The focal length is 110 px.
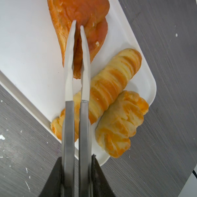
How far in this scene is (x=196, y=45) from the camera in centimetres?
37.0

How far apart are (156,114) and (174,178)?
22.7 centimetres

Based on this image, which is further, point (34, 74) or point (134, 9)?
point (134, 9)

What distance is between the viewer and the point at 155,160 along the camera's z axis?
33.2cm

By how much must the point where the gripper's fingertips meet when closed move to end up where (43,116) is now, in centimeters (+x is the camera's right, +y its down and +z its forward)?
(-6.7, -2.4, 6.9)

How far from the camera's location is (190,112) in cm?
39.4

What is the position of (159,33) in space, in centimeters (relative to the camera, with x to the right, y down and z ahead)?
(13.3, -13.7, 28.4)

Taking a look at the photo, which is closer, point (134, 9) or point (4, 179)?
point (4, 179)

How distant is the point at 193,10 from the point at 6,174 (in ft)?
1.746

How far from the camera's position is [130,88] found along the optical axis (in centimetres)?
25.2

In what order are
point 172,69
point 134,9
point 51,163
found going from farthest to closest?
point 172,69 > point 134,9 > point 51,163

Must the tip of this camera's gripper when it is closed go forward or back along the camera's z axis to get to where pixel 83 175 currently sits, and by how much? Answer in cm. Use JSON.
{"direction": "back", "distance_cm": 1.9}

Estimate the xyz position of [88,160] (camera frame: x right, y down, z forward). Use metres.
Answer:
(-0.008, 0.040, 0.076)

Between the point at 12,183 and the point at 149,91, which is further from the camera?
the point at 149,91

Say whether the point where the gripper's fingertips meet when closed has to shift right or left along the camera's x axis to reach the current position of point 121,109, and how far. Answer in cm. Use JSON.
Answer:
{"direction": "right", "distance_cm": 5.7}

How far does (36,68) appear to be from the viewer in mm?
150

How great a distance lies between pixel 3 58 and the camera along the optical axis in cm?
12.7

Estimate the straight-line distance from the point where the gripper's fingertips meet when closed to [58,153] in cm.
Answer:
11.3

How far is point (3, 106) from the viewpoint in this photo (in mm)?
133

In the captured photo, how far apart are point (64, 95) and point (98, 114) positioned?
0.062 meters

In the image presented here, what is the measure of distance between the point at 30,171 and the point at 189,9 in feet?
1.617

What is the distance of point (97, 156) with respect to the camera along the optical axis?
8.91 inches

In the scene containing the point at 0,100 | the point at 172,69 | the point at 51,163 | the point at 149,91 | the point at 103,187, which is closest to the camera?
the point at 103,187

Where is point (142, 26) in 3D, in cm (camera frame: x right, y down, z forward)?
(8.8, -14.0, 25.4)

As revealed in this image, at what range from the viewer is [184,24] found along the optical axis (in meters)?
0.329

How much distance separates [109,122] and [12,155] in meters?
0.162

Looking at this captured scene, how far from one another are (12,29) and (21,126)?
0.129 metres
